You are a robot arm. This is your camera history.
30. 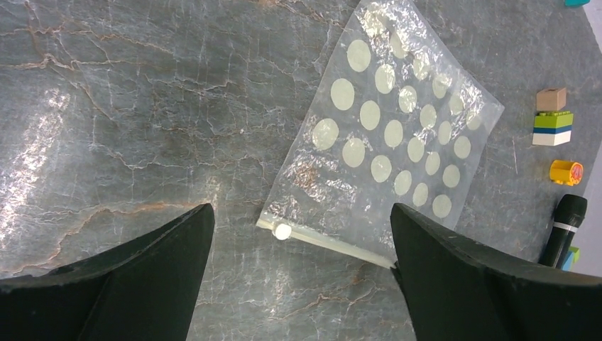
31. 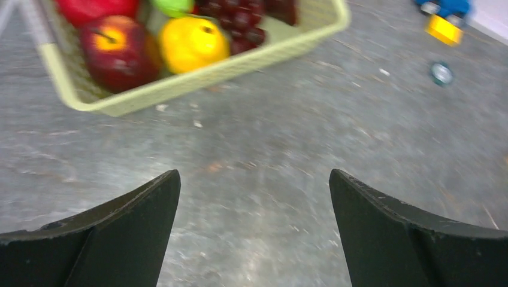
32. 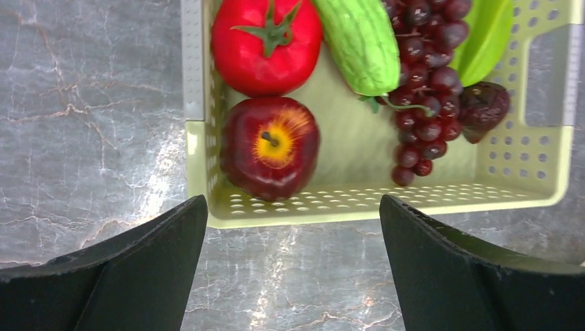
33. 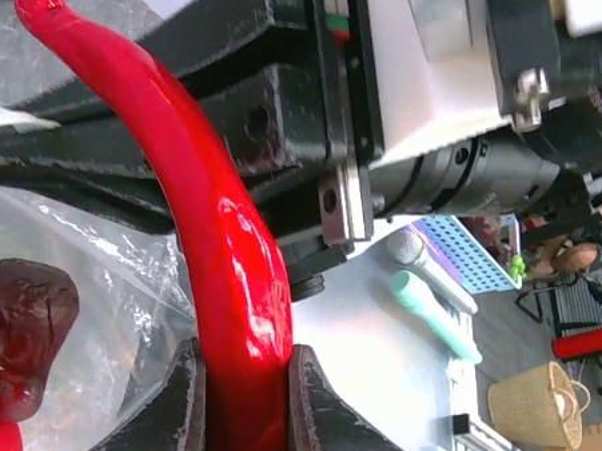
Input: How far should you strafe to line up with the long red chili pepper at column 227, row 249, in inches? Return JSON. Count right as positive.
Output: {"right_in": -0.2}
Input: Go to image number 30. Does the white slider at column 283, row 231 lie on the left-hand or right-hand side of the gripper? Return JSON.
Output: {"estimate": "left"}
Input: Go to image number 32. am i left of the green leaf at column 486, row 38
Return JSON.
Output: {"estimate": true}
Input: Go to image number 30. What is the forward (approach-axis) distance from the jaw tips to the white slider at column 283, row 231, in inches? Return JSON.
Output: {"estimate_in": 2.0}
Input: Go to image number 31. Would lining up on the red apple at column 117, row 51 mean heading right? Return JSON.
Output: {"estimate": false}
